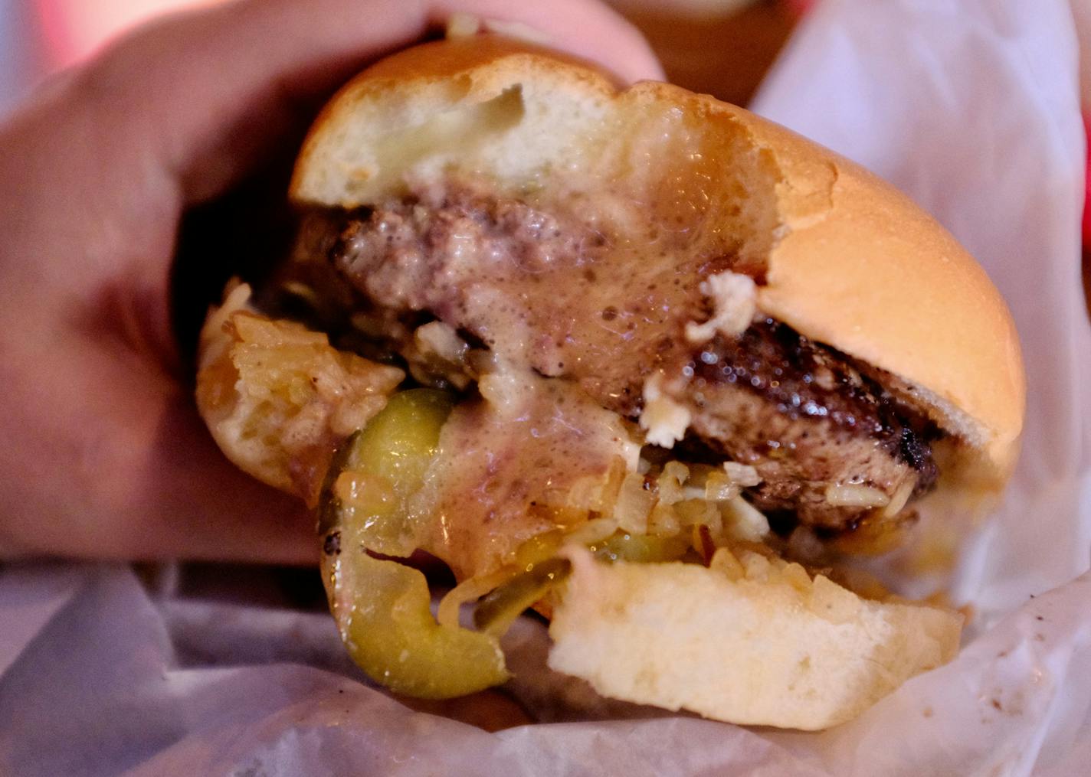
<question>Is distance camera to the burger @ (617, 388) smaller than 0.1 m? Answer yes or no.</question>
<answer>no</answer>
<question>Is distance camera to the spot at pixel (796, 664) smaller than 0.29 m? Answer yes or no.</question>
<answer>yes</answer>
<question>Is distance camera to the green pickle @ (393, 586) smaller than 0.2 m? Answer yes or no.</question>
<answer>yes</answer>
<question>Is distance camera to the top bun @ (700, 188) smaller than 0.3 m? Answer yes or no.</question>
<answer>yes</answer>
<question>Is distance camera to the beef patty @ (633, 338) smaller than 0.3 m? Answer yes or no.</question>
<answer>yes</answer>
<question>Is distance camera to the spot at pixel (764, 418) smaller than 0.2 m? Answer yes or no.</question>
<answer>yes</answer>
